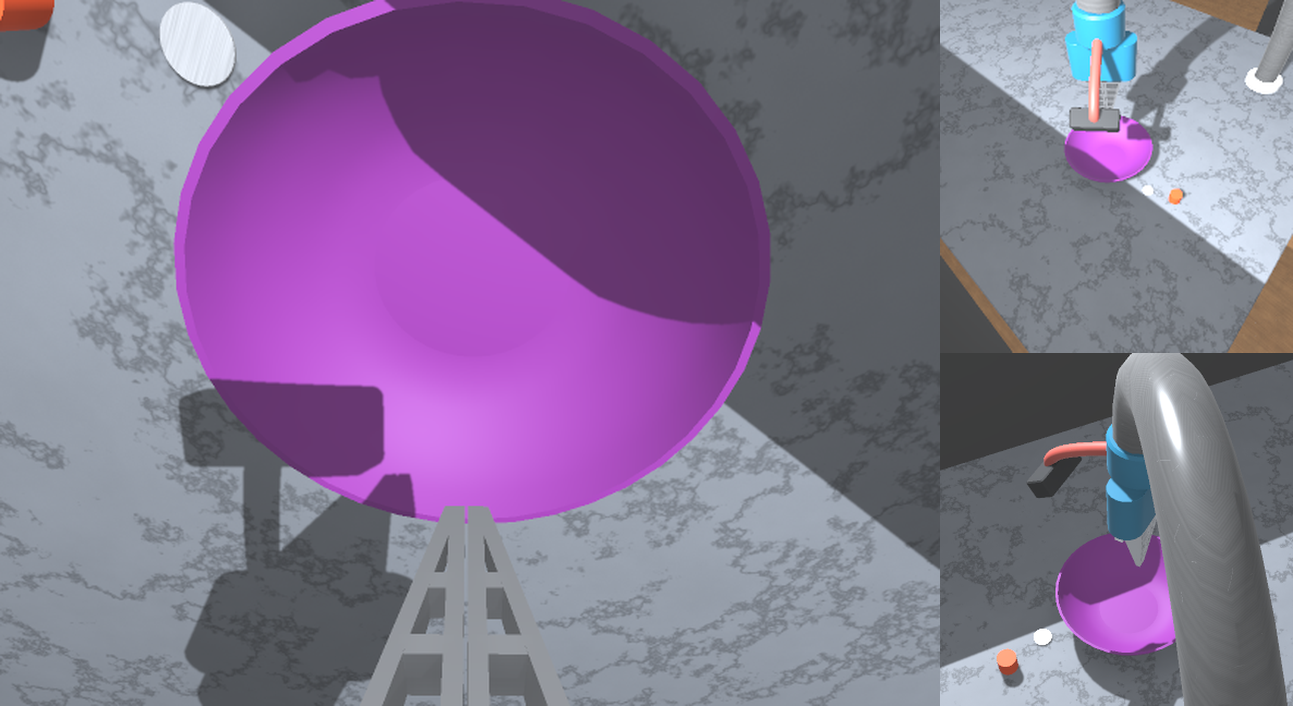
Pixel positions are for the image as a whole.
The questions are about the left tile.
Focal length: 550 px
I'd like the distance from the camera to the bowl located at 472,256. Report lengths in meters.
The range from the camera to the bowl located at 472,256 is 0.203 meters.
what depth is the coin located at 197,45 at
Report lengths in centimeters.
Relative to the camera, the coin located at 197,45 sits at a depth of 16.9 centimeters.
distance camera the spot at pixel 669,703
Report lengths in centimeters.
The z-distance from the camera to the spot at pixel 669,703 is 38.6 centimeters.
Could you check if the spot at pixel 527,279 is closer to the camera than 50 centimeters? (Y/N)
Y
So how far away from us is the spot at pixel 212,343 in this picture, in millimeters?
The spot at pixel 212,343 appears at a camera distance of 180 millimeters.
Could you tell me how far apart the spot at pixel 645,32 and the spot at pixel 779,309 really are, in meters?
The direct distance between the spot at pixel 645,32 and the spot at pixel 779,309 works out to 0.117 meters.
